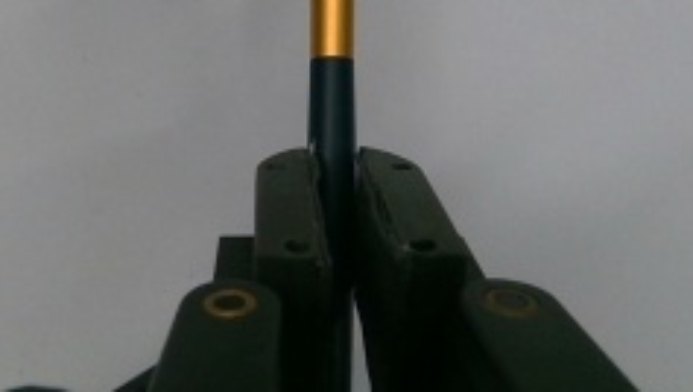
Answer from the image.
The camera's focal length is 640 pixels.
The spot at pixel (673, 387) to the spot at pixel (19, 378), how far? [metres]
Best guess: 0.141 m.
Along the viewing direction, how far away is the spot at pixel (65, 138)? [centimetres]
Somewhere near 14.1 cm.
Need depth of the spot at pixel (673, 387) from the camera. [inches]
That's 5.7 in.
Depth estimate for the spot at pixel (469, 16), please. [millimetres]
That's 149 mm.
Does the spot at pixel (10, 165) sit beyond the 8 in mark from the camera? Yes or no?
no
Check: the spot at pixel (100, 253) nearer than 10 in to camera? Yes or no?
yes
